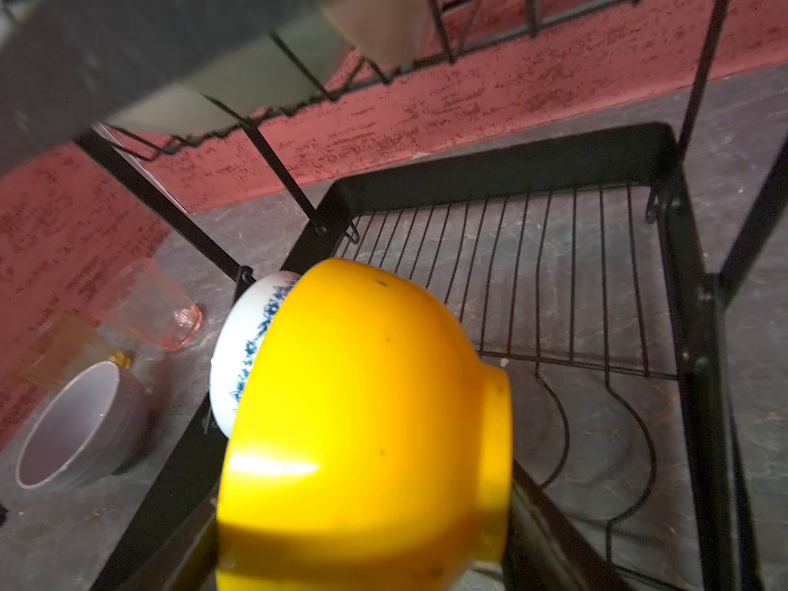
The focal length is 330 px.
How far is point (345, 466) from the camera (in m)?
0.07
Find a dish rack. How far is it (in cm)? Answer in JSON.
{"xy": [475, 224], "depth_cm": 33.0}
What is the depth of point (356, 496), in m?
0.07
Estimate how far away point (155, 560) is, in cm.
6.6
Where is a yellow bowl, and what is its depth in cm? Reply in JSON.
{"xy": [370, 458], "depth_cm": 6.9}
